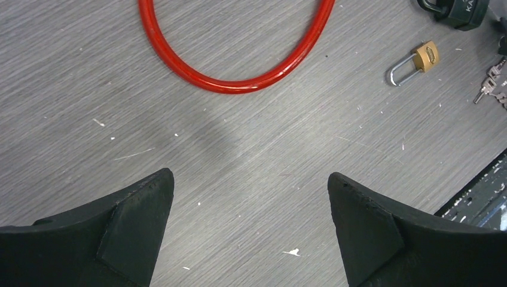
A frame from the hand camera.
Forward gap along the gripper's pointing direction between gripper tips and the brass padlock at x=425, y=56? 19.6 cm
Can you tell me the distance from the gripper's fingers to the small black padlock at x=460, y=13? 33.4 cm
The brass padlock at x=425, y=56 sits on which side of the fingers, left or right? right
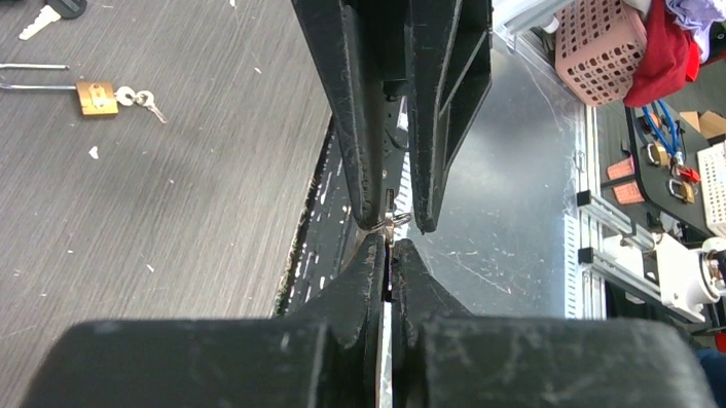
Forward gap along the gripper's pointing direction between gripper tips and the key at x=65, y=0? 28.4 cm
Can you tell me the distance from the gripper's fingers to the brass padlock at x=98, y=102? 33.7 cm
The key at x=65, y=0 sits on which side of the fingers, left or right? left
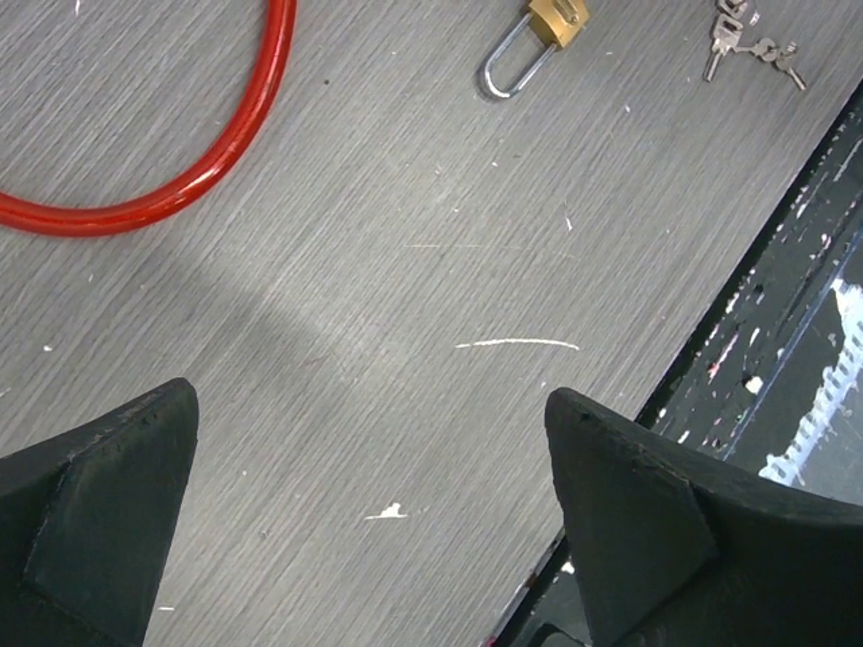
Forward gap along the gripper's pointing direction between gripper tips and the key at x=728, y=27? 28.9 cm
The key at x=728, y=27 sits on which side of the fingers, left or right? right
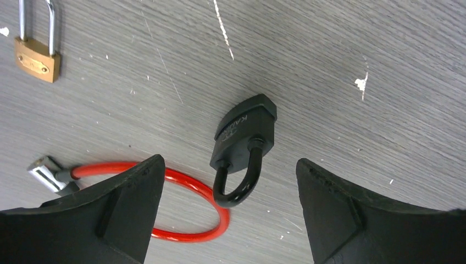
Forward gap along the gripper's pointing direction between gripper tips and the black padlock at x=245, y=133? 2.4 cm
The black padlock at x=245, y=133 sits on which side of the fingers, left or right? right
